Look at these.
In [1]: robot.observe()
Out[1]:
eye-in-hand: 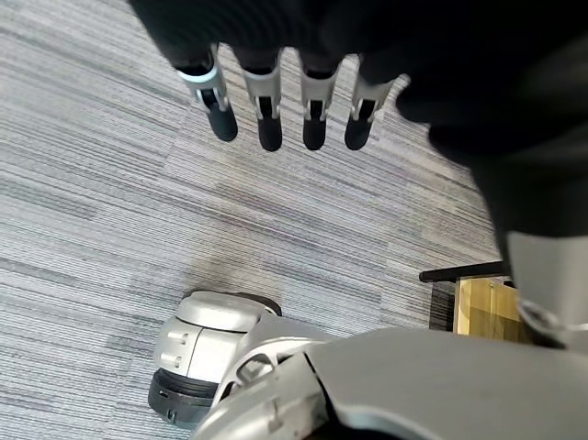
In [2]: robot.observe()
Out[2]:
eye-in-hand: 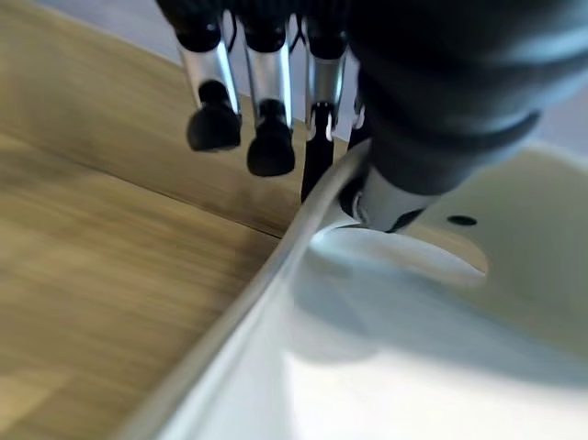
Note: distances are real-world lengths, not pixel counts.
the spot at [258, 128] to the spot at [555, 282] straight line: 6.9 in
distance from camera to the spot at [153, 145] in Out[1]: 24.6 in
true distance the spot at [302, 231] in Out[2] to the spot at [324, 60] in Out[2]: 2.7 in
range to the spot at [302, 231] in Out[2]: 5.1 in
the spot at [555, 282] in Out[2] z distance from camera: 6.1 in
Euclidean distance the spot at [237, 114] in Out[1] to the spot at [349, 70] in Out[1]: 15.2 in
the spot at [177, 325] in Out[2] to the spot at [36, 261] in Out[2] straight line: 3.4 in
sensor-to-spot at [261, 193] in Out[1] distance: 26.6 in
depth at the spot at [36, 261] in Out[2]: 6.3 in
